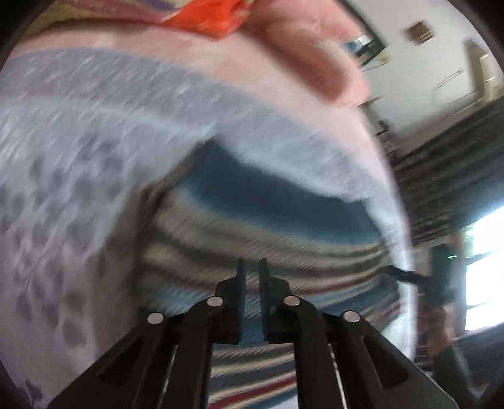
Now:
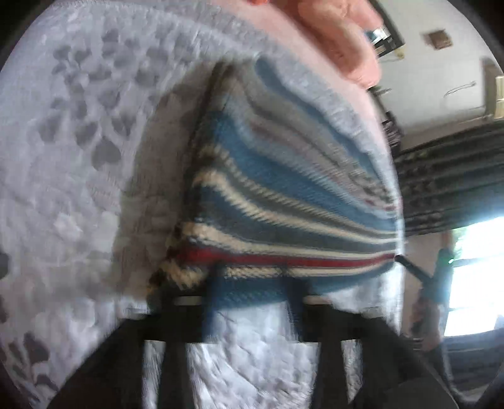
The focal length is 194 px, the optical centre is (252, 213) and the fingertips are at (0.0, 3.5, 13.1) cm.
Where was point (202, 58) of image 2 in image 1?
[134, 178]
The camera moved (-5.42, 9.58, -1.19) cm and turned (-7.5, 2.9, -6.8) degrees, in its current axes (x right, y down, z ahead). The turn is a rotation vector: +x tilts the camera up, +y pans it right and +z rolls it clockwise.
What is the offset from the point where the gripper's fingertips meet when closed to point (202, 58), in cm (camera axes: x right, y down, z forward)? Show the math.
In image 1: (134, 178)
Lens distortion: significant, but it mostly cancels in the depth
Corrected for the turn = (134, 178) rotated by (7.5, -2.9, 6.8) degrees = (122, 134)
Shift in x = 122 - 202 = -80 px
Pixels from centre = 122 - 252 = -130 px
Depth = (focal length * move right - pixels from centre * move ahead) / shift = (194 * (-5.42) - (-130) * (-1.19)) / (-80) = (-1051.48 - 154.7) / (-80) = -1206.18 / (-80) = 15.1 cm
Right of the camera: about -5.3 cm
Down from the camera: about -16.4 cm
From the fingertips = (right, down, depth) - fingertips = (-5.3, -16.4, 15.1) - (0.0, 3.5, 13.1) = (-5.3, -19.9, 2.0) cm
Between the fingers? no
